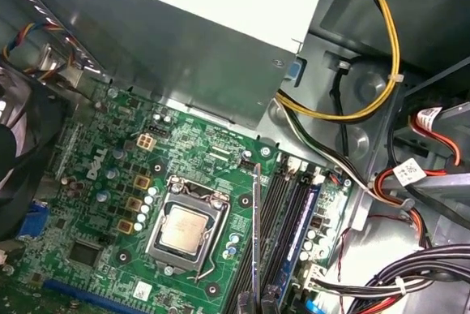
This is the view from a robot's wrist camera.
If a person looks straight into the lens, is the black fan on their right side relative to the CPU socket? yes
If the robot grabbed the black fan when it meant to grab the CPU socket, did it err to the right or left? left
